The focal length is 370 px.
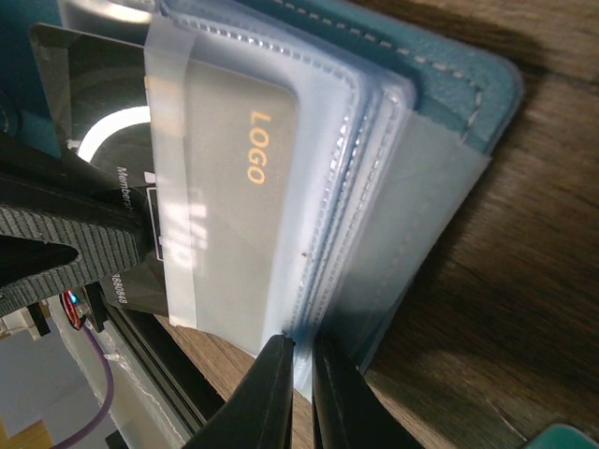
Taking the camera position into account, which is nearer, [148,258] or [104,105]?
[104,105]

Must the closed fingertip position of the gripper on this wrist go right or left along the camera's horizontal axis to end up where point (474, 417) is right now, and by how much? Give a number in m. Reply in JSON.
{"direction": "right", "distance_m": 0.034}

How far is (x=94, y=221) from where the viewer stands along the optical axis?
3.38 inches

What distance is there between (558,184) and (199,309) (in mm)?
94

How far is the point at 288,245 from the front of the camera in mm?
78

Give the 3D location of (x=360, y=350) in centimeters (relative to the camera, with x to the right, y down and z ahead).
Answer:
(1.5, 2.9, 8.4)

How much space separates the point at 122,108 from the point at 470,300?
78 millimetres

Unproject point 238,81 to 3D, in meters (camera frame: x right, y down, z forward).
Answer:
(-0.010, -0.025, 0.064)

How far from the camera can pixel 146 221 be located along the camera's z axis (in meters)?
0.095

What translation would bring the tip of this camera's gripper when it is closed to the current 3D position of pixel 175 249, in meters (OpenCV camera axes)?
(-0.034, -0.028, 0.002)

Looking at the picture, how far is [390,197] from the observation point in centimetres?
6.2

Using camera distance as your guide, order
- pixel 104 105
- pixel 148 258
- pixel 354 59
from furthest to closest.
pixel 148 258 > pixel 104 105 > pixel 354 59

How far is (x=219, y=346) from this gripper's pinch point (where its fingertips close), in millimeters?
77

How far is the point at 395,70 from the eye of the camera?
0.175 ft

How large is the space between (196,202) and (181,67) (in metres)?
0.030

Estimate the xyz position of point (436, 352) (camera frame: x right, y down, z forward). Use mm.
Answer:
(28, 26, 74)

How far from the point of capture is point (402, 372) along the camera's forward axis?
0.083m

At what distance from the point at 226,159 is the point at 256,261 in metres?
0.026

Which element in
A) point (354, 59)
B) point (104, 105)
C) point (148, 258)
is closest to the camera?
point (354, 59)

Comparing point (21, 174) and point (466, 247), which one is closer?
point (466, 247)

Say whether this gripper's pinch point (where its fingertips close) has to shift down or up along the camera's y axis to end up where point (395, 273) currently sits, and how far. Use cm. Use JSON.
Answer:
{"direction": "up", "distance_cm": 2.5}

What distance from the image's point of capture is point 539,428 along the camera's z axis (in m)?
0.064

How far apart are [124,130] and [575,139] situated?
0.264ft

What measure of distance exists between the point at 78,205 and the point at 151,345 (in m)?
0.188

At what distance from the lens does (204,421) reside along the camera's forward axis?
0.712ft

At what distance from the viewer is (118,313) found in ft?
0.938

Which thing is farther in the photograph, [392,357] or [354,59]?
[392,357]
